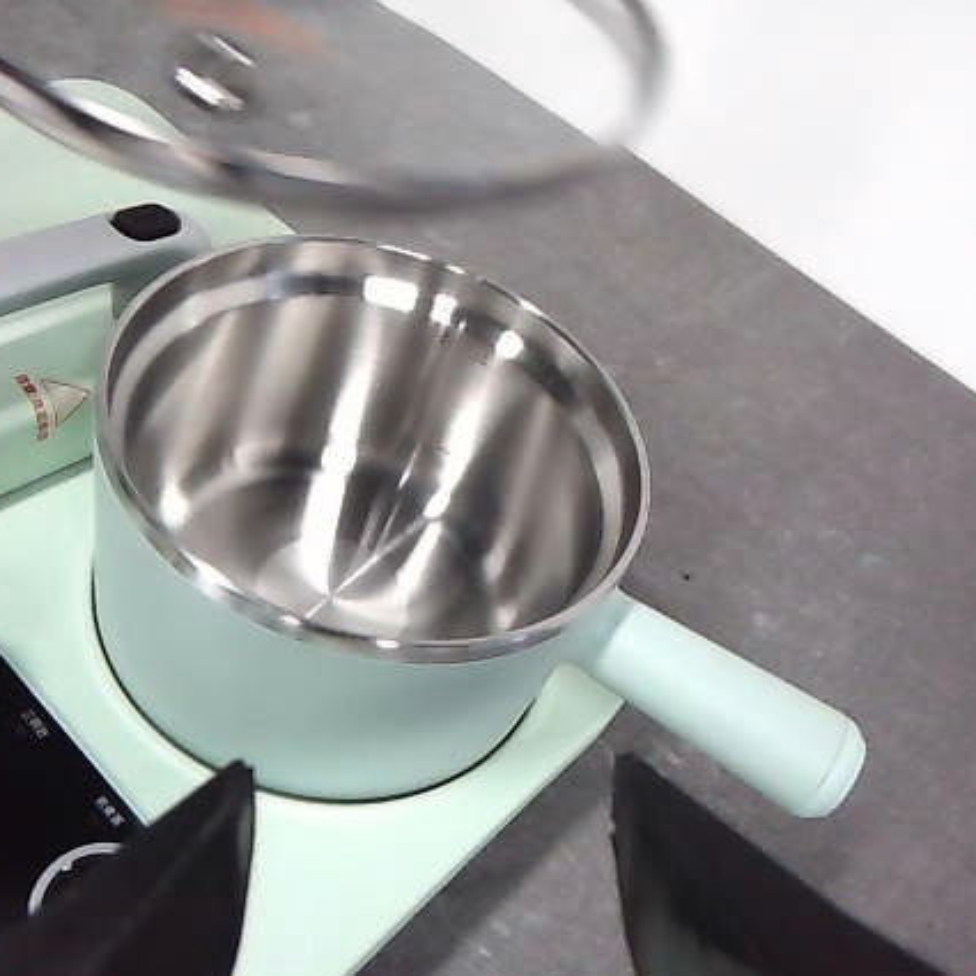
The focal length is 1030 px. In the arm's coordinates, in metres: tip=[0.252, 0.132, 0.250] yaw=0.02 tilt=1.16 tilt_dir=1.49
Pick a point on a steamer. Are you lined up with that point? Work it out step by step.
Steamer: at (370, 515)
Going straight down, the gripper lands: below the picture
Gap right in the picture ~ 0.012 m
Gap up in the picture ~ 0.196 m
Picture right, in the arm's axes = (cos(yaw), sin(yaw)) = (cos(0.02), sin(0.02)) = (1.000, 0.020)
Picture up, in the arm's axes = (-sin(yaw), cos(yaw)) = (-0.020, 1.000)
Move = gap right * picture right + gap up * picture up = 0.012 * (1.000, 0.020) + 0.196 * (-0.020, 1.000) = (0.008, 0.196) m
New position = tip + move = (0.252, 0.132) + (0.008, 0.196) = (0.260, 0.328) m
Length of the move = sqrt(0.008**2 + 0.196**2) = 0.196 m
Lined up (within 0.02 m)? 0.196 >= 0.02, so no
